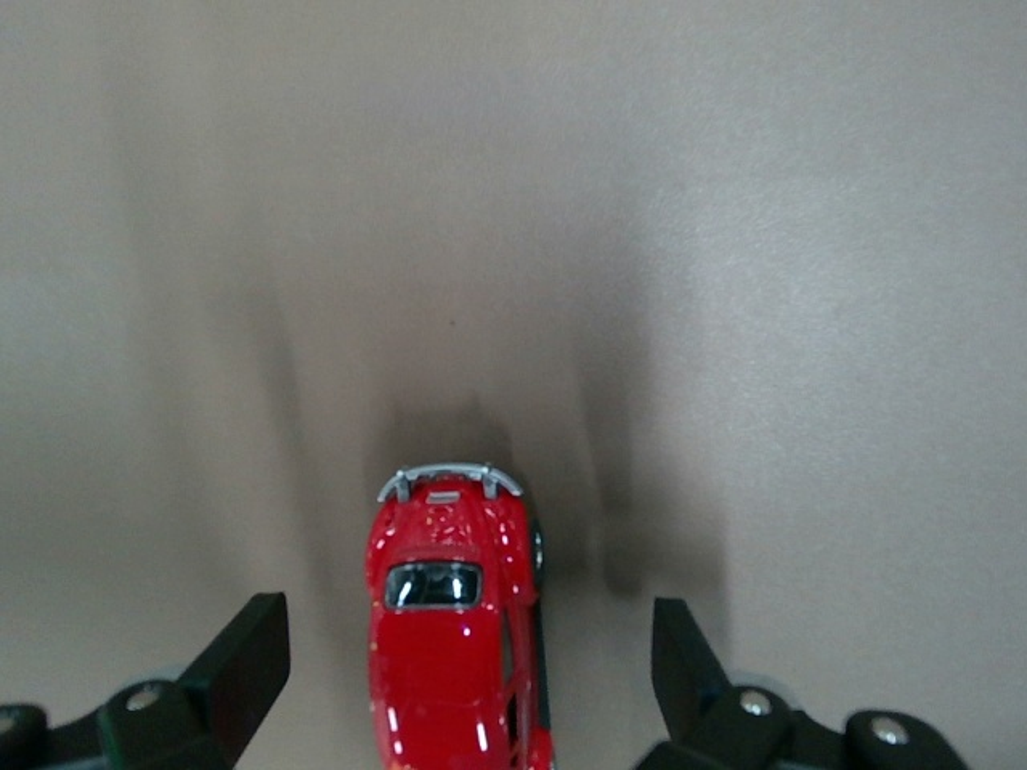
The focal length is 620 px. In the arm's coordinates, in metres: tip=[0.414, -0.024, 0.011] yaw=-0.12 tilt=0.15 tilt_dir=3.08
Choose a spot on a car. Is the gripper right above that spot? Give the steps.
Car: pixel (454, 565)
Going straight down, the gripper lands at: (476, 613)
Offset right in the picture ~ -0.001 m
Offset up in the picture ~ 0.021 m
Picture right, in the arm's axes = (cos(yaw), sin(yaw)) = (cos(-0.12), sin(-0.12)) = (0.993, -0.120)
Picture up, in the arm's axes = (-sin(yaw), cos(yaw)) = (0.120, 0.993)
Move = offset right * picture right + offset up * picture up = -0.001 * (0.993, -0.120) + 0.021 * (0.120, 0.993) = (0.002, 0.021) m
Goal = tip + move = (0.414, -0.024) + (0.002, 0.021) = (0.416, -0.003) m
Distance to move = sqrt(0.002**2 + 0.021**2) = 0.021 m
Lined up (within 0.02 m)? 0.021 >= 0.02, so no
